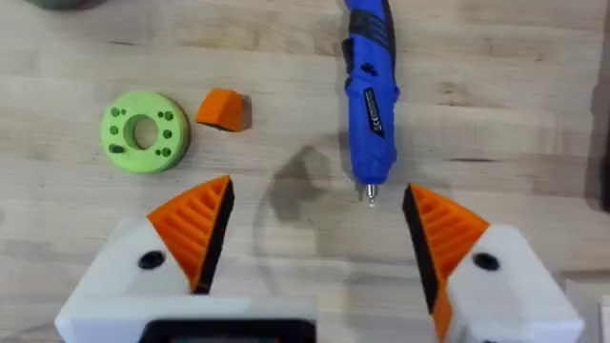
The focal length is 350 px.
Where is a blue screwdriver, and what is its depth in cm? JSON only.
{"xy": [369, 46], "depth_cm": 34.5}
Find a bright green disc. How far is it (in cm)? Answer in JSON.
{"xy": [138, 105], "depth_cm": 36.9}
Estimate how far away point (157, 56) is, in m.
0.388
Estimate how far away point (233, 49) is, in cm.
38.6
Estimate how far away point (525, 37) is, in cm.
37.8
